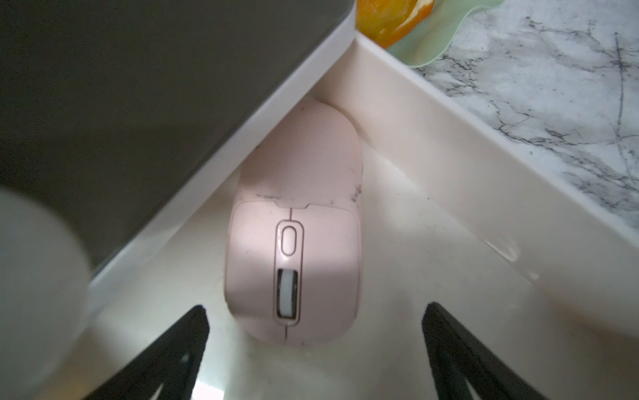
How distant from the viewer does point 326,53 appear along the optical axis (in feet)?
0.216

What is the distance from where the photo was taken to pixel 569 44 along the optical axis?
0.205 metres

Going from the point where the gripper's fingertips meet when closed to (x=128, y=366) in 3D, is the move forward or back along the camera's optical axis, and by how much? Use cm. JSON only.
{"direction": "back", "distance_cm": 3.6}

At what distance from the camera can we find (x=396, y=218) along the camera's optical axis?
0.125 metres

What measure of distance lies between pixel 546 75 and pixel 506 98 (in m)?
0.043

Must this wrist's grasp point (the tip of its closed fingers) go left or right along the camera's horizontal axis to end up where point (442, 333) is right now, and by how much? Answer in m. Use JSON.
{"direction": "right", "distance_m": 0.047}

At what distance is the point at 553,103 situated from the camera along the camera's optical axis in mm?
191

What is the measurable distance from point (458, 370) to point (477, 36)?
270mm

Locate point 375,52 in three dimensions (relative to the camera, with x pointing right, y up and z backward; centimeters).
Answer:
(2.3, 4.6, -7.8)

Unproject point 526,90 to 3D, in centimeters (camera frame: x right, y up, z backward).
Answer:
(19.0, 8.5, -19.7)

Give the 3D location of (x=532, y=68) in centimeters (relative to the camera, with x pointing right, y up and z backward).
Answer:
(20.0, 10.6, -20.2)

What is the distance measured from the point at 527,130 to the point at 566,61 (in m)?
0.080

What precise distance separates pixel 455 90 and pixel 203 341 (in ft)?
0.830

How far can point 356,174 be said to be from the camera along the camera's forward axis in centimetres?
10.1

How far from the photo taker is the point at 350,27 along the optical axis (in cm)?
6.9

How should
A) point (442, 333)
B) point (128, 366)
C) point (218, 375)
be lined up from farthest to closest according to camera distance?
point (218, 375) → point (442, 333) → point (128, 366)

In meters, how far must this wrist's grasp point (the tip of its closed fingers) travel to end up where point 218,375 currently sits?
0.056

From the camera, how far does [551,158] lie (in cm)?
17.7

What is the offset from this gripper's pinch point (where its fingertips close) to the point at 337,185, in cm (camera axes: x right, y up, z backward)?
(1.1, 5.4, 0.0)

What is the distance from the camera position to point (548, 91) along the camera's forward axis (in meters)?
0.194

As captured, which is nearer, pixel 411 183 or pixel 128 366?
pixel 128 366

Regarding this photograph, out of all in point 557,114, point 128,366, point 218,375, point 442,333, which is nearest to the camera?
point 128,366

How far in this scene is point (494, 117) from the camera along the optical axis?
0.631ft

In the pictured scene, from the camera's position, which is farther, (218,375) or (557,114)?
(557,114)

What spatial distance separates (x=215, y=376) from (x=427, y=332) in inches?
3.91

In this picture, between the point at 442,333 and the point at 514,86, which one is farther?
the point at 514,86

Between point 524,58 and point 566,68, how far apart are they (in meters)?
0.034
